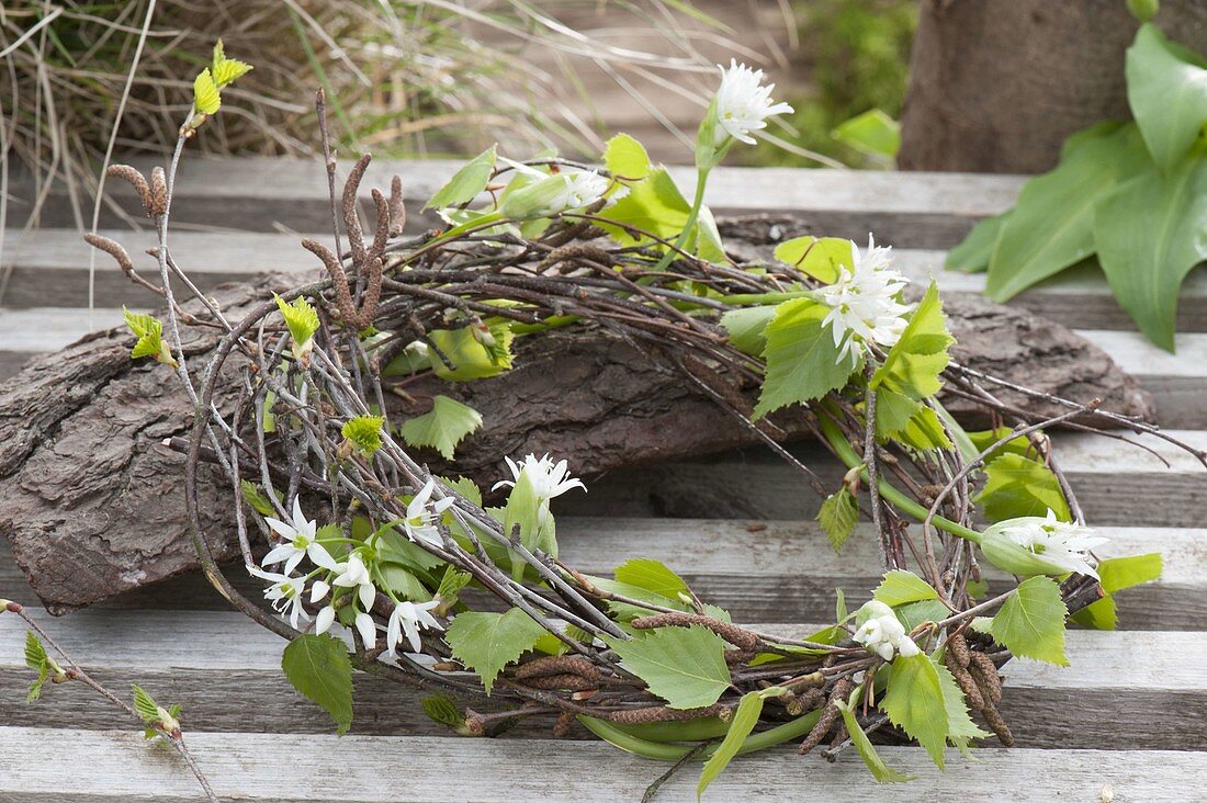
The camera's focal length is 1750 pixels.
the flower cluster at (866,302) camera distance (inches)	23.6
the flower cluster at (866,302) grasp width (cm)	4.4
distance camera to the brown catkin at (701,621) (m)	0.554
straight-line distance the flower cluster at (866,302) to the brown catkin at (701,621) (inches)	5.0
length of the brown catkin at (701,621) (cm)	4.1
